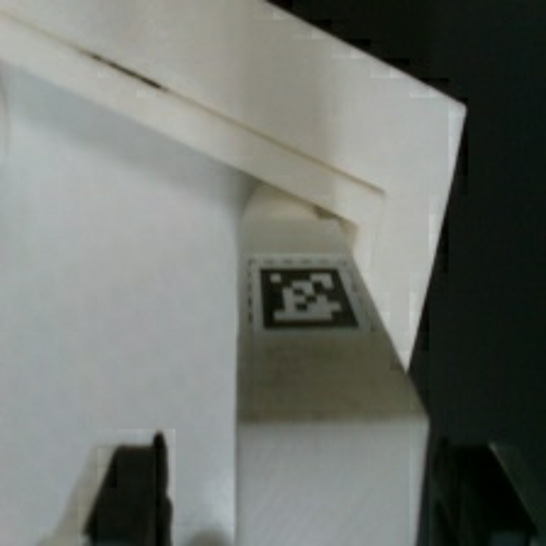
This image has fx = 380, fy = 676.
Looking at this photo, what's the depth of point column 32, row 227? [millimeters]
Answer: approximately 140 mm
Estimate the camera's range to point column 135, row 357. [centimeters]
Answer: approximately 15.3 cm
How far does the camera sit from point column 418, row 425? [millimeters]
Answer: approximately 62 mm
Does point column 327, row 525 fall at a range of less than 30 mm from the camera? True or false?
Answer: false
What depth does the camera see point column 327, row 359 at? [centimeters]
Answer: approximately 7.2 cm
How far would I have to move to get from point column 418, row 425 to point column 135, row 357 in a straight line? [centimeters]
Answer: approximately 12.1 cm
